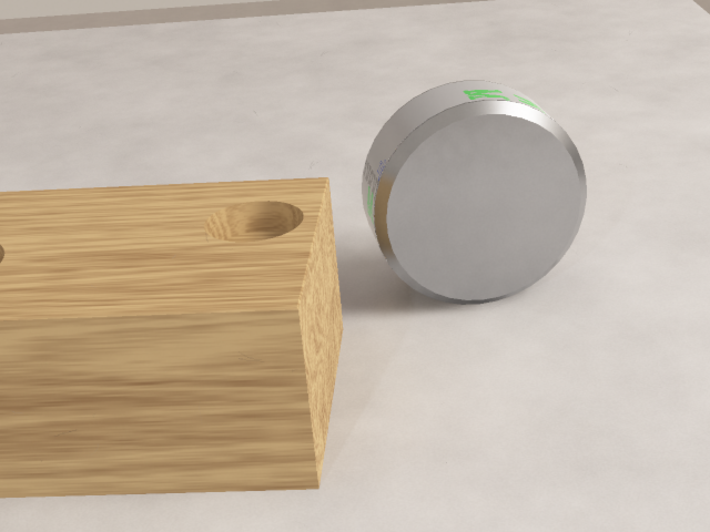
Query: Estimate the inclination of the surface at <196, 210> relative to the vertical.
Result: 90 deg
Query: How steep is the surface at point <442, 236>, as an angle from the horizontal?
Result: 90 deg
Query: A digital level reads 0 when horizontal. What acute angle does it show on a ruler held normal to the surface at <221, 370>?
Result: 0 deg
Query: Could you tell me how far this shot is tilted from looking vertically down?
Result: 64 deg
